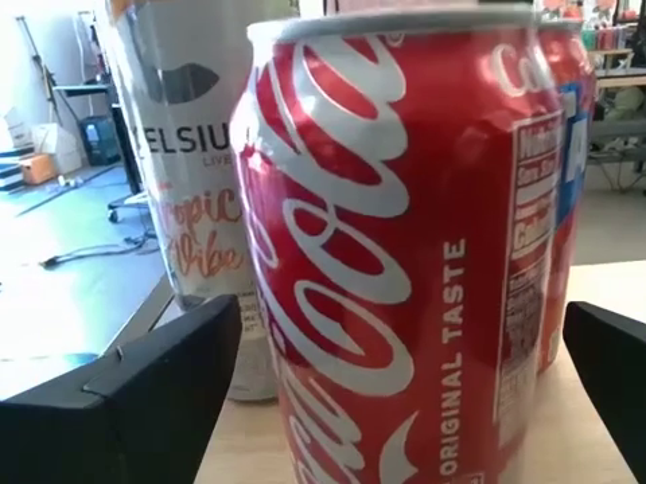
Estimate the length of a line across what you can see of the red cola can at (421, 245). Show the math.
Physical span ≈ 5.5 cm
Edges: (250, 245), (549, 245)
Apparent span = 549 - 250 = 299 px
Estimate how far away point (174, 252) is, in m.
0.14
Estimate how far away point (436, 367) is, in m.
0.08
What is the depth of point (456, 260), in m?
0.07
